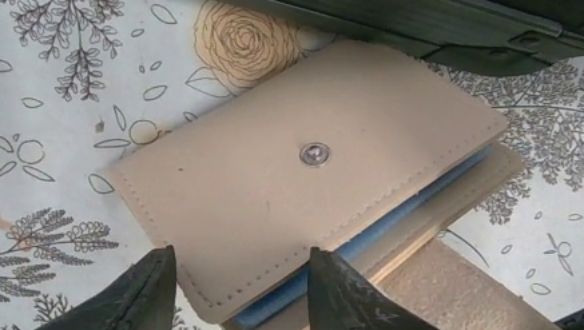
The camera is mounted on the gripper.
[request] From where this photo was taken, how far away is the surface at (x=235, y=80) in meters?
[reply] 0.206
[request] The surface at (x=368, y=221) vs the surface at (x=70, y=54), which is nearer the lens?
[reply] surface at (x=368, y=221)
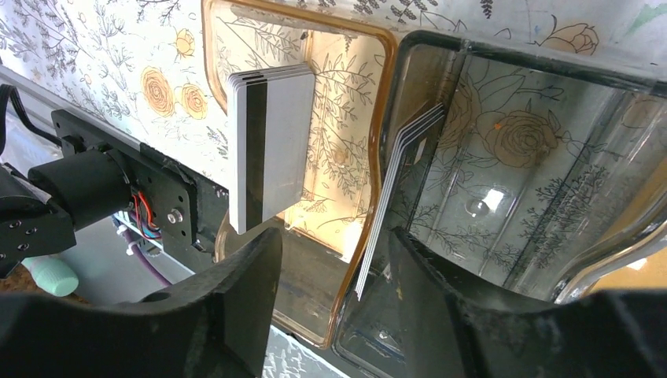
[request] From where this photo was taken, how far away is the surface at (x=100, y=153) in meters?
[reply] 0.307
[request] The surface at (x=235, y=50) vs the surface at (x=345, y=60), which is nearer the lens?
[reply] surface at (x=345, y=60)
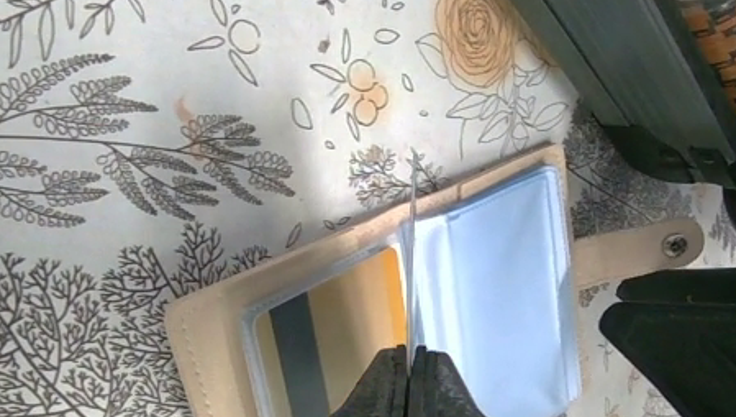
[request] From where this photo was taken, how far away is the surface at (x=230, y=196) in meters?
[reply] 0.178
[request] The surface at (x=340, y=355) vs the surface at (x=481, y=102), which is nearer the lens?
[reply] surface at (x=340, y=355)
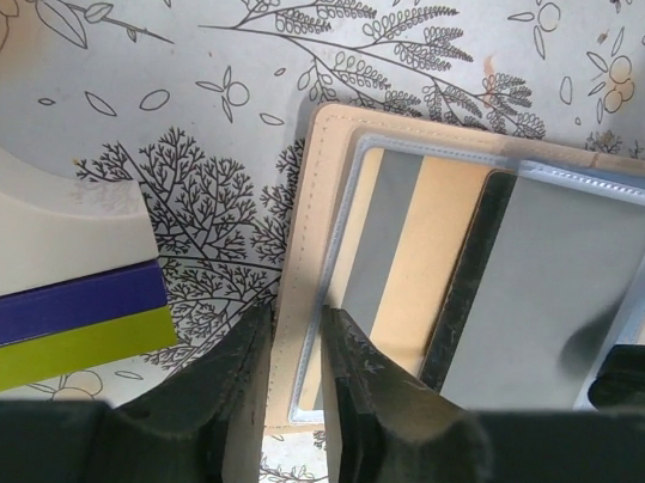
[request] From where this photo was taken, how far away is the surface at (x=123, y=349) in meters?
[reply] 0.104
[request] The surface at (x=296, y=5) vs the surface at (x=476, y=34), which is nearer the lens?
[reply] surface at (x=296, y=5)
